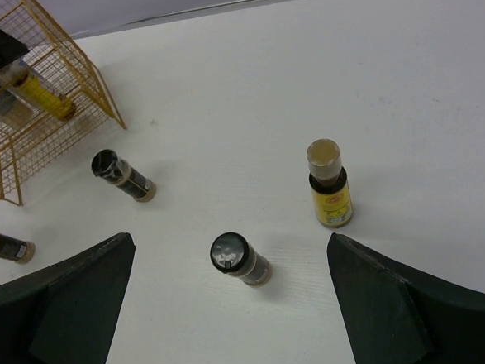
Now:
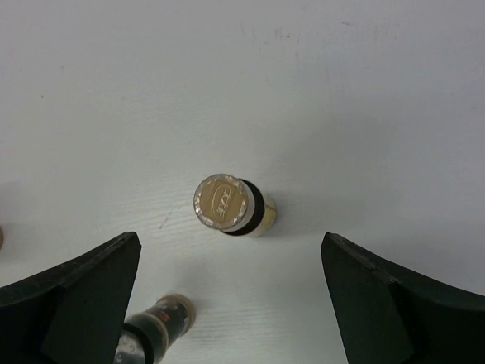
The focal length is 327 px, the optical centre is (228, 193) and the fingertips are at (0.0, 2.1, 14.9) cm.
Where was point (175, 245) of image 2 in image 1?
[270, 223]
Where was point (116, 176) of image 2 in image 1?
[243, 171]
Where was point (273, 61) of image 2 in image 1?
[374, 117]
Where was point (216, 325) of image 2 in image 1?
[285, 287]
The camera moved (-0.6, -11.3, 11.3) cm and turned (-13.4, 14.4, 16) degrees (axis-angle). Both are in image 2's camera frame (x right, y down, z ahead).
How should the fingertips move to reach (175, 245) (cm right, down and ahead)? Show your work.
In image 1: (270, 223)
Lens distortion: small
Corrected for the turn = (270, 223) rotated by (13.4, -14.4, -16) degrees = (184, 145)
Parallax in y = 145 - 245 = -100 px
Pixels from centre = 145 - 193 = -48 px
Depth = (focal length * move down - pixels from centre * move ahead) / parallax = (327 * (-11.3) - (-48) * 11.3) / (-100) = (-3695.1 - (-542.4)) / (-100) = -3152.7 / (-100) = 31.5 cm
Right of the camera = (x - centre x) * depth / focal length = (175 - 228) * 31.5 / 327 = -5.1 cm
Down from the camera = (y - centre y) * depth / focal length = (245 - 193) * 31.5 / 327 = 5.0 cm
From the fingertips = (right, down, depth) - fingertips = (-5.1, 5.0, 31.5) - (0.0, 2.1, 14.9) = (-5.1, 2.9, 16.6) cm
Between the fingers? no
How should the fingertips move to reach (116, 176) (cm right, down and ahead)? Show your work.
In image 1: (243, 171)
Lens distortion: small
Corrected for the turn = (243, 171) rotated by (13.4, -14.4, -16) degrees = (141, 99)
Parallax in y = 99 - 176 = -77 px
Pixels from centre = 99 - 193 = -94 px
Depth = (focal length * move down - pixels from centre * move ahead) / parallax = (327 * (-11.3) - (-94) * 11.3) / (-77) = (-3695.1 - (-1062.2)) / (-77) = -2632.9 / (-77) = 34.2 cm
Right of the camera = (x - centre x) * depth / focal length = (116 - 228) * 34.2 / 327 = -11.7 cm
Down from the camera = (y - centre y) * depth / focal length = (176 - 193) * 34.2 / 327 = -1.8 cm
From the fingertips = (right, down, depth) - fingertips = (-11.7, -1.8, 34.2) - (0.0, 2.1, 14.9) = (-11.7, -3.9, 19.3) cm
Between the fingers? no
